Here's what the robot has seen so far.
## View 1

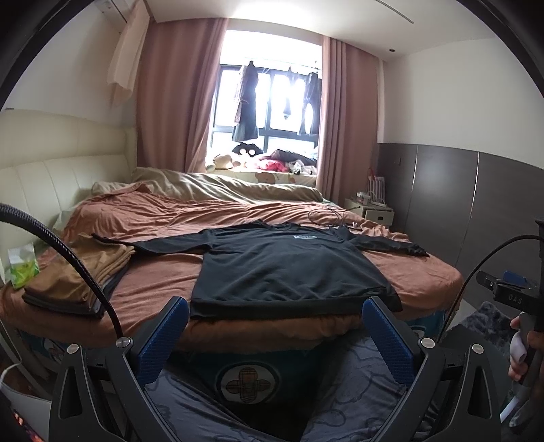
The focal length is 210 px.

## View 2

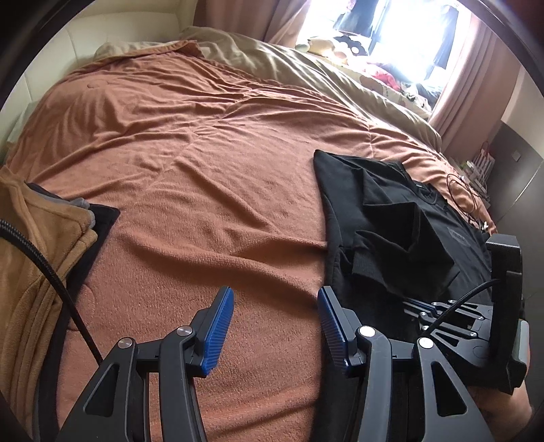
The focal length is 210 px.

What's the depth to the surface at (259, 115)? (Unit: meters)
~0.441 meters
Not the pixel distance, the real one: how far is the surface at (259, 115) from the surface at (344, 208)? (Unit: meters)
~0.323 meters
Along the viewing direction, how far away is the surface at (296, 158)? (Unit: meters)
~0.368 meters
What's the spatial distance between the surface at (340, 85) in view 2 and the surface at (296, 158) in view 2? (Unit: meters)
~0.709 meters
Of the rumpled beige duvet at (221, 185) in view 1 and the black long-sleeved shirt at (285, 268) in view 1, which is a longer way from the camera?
the rumpled beige duvet
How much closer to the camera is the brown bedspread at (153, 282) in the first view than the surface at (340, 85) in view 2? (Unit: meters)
0.264 meters
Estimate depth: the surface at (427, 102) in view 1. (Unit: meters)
~1.289 meters
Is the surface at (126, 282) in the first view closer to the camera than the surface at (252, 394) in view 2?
no
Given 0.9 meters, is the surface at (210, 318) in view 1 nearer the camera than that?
yes
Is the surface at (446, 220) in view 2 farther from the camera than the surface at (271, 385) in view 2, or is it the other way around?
the surface at (446, 220) in view 2
